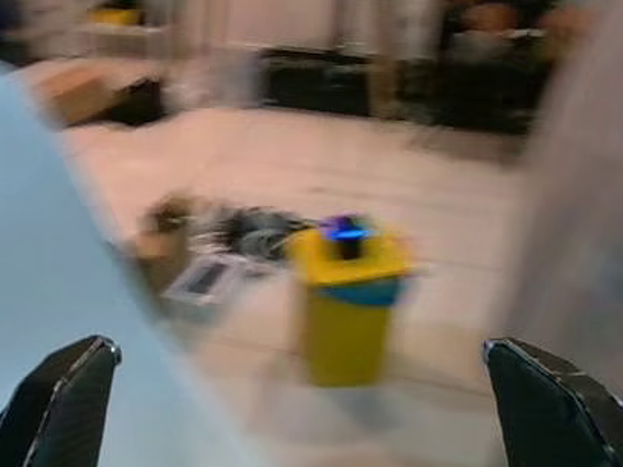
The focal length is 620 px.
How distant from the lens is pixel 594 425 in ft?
0.27

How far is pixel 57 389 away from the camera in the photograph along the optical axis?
8.2 cm

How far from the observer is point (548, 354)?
10.3 centimetres

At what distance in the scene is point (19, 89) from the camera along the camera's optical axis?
2.086ft

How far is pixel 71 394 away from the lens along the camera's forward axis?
0.279 ft

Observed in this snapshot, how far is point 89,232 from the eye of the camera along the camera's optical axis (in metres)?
0.66

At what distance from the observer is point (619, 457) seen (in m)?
0.08

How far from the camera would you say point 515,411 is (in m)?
0.10

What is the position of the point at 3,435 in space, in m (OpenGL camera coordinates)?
(-0.038, -0.025, -0.074)

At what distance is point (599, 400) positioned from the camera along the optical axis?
87mm

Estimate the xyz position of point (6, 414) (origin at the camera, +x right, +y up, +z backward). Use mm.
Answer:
(-40, -24, -77)
